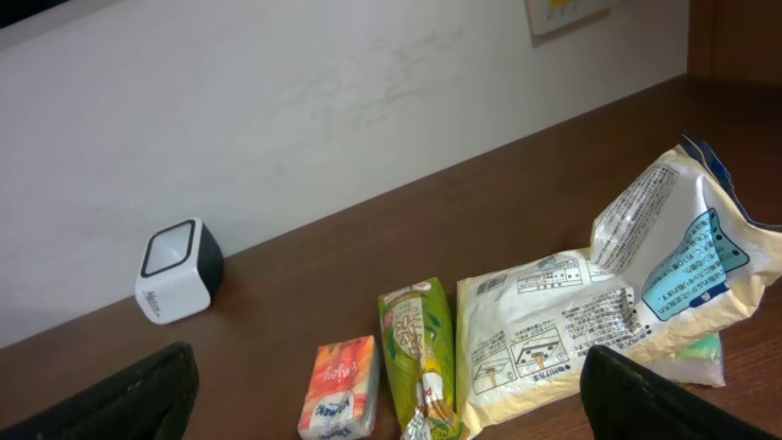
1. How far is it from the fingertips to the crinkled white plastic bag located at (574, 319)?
About 16.7 cm.
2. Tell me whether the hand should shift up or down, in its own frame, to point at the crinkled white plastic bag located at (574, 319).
Down.
